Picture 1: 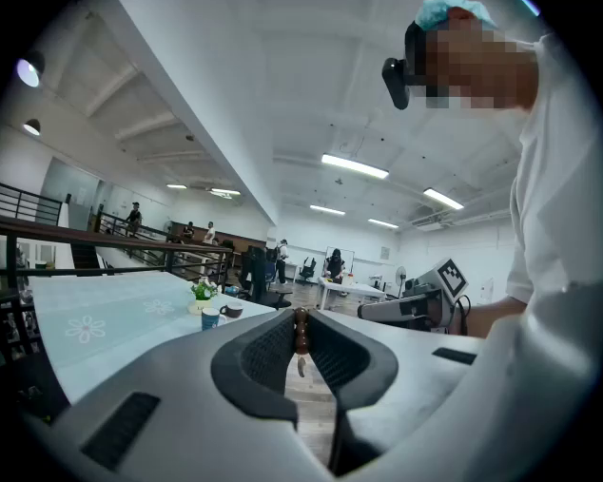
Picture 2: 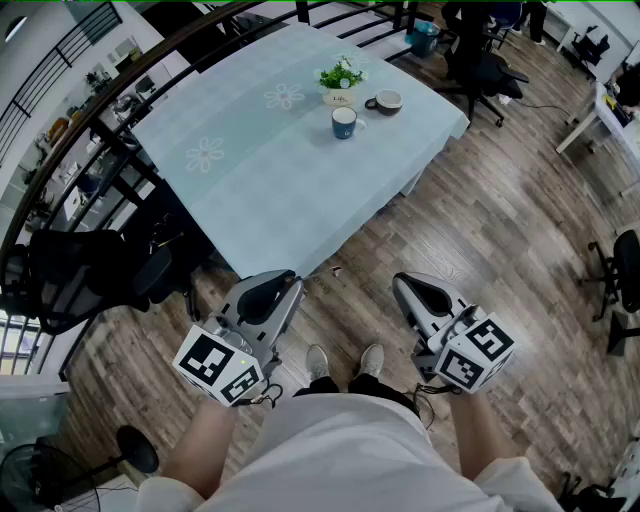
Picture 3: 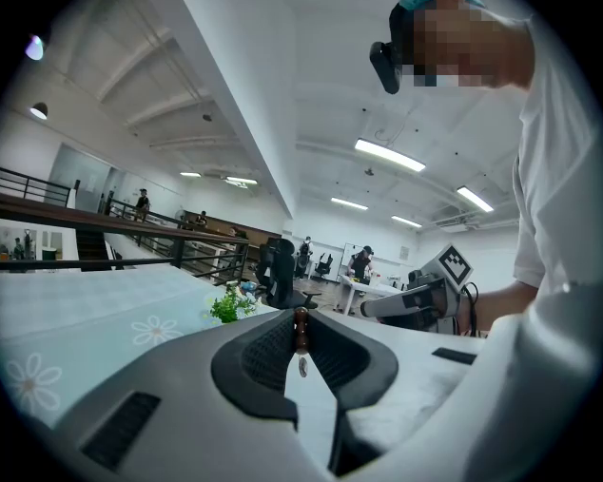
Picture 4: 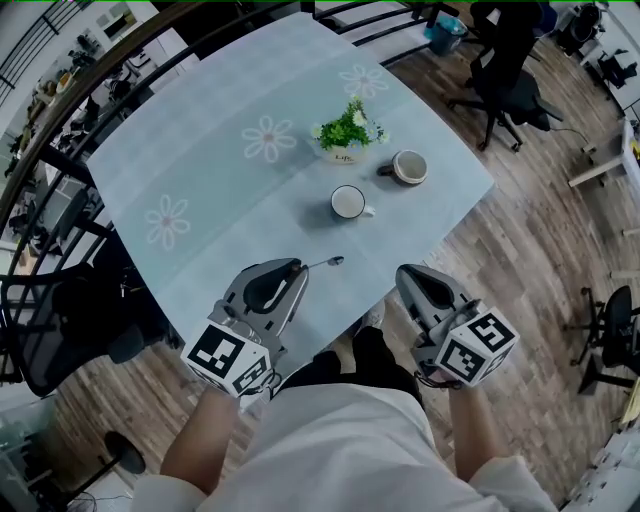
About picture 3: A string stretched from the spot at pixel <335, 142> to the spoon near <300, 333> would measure 3.72 m.
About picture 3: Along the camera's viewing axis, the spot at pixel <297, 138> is 3.01 m out.
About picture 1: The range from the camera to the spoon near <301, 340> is 0.10 m.
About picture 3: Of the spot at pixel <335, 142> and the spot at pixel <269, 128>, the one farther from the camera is the spot at pixel <335, 142>.
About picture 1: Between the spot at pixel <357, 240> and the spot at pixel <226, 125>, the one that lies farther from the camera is the spot at pixel <357, 240>.
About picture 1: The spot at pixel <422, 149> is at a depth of 2.17 m.
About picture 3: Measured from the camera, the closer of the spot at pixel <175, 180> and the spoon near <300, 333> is the spoon near <300, 333>.
